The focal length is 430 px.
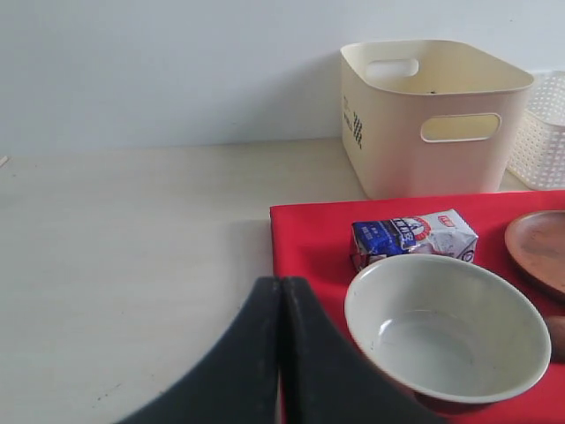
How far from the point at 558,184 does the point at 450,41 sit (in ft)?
0.784

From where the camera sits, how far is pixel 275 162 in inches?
24.46

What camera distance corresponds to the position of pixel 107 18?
0.574 m

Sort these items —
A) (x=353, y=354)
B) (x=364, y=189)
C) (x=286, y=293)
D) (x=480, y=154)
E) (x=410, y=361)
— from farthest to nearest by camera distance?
(x=364, y=189), (x=480, y=154), (x=410, y=361), (x=286, y=293), (x=353, y=354)

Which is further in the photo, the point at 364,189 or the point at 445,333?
the point at 364,189

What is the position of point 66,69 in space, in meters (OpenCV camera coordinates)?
(-0.296, -0.170, 0.606)

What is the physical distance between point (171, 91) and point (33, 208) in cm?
24.0

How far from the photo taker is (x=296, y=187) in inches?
21.80

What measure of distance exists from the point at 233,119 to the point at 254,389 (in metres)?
0.616

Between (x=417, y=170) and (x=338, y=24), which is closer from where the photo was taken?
(x=417, y=170)

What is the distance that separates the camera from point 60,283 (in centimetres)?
41.3

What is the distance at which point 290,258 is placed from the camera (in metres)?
0.410

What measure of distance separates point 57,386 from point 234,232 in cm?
21.4

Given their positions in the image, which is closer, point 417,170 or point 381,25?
point 417,170

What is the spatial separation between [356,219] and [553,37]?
1.431 ft

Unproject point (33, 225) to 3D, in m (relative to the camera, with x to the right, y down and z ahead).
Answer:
(-0.282, 0.038, 0.501)

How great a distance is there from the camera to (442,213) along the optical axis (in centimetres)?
38.4

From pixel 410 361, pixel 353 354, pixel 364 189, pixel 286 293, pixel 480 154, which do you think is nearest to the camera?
pixel 353 354

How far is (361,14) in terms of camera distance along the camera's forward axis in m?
0.595

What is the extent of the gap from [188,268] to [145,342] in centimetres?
9.1

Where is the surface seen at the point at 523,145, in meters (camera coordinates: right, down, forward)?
(0.283, -0.055, 0.511)

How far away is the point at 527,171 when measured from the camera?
1.692 feet

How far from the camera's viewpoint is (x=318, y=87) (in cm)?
64.3
